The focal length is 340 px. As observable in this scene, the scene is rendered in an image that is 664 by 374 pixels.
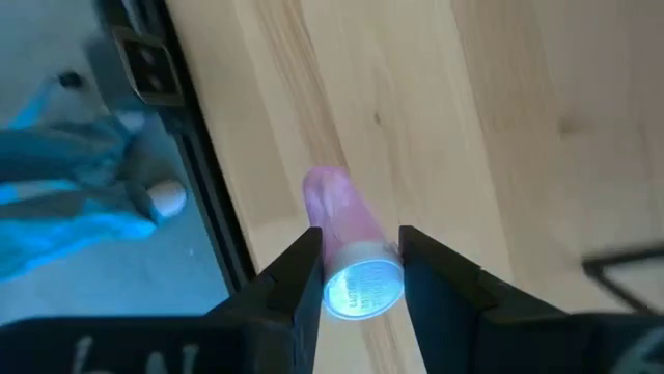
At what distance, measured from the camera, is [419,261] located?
0.086 metres

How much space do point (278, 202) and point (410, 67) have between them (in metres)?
0.135

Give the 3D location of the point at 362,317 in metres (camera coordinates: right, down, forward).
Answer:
(0.009, 0.039, 0.101)

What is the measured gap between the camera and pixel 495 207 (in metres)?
0.232

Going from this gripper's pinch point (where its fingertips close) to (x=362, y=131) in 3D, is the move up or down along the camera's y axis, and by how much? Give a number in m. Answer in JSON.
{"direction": "up", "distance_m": 0.058}

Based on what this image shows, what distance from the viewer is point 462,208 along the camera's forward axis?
236mm

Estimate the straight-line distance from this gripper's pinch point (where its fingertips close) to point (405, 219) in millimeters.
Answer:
142

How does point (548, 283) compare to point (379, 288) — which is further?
point (548, 283)

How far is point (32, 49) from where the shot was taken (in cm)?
105.4

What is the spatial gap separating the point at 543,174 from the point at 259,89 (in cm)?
20.4

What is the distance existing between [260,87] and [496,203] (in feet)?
0.608

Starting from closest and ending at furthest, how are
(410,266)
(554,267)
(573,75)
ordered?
(410,266) → (573,75) → (554,267)

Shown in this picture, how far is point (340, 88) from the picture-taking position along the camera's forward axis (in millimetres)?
236

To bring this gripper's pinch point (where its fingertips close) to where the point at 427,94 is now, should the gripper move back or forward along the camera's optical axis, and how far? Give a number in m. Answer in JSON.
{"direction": "forward", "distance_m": 0.117}

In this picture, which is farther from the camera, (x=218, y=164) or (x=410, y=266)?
(x=218, y=164)

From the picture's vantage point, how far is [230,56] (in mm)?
246

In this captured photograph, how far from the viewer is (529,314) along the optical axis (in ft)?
0.185

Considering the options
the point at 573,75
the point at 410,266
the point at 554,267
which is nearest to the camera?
the point at 410,266

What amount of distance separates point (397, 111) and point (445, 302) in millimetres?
178

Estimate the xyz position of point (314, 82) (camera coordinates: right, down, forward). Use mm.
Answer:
(-12, -74, 238)

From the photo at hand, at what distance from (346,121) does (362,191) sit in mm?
52

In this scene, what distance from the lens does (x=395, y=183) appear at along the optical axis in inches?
9.48

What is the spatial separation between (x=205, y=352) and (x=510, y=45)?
0.243 metres

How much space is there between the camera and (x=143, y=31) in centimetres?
24.2

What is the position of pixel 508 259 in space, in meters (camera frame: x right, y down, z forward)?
(0.125, 0.051, 0.236)

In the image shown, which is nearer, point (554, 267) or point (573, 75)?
point (573, 75)

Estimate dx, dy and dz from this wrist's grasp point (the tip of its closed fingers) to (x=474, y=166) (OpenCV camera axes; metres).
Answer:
(0.087, -0.032, 0.120)
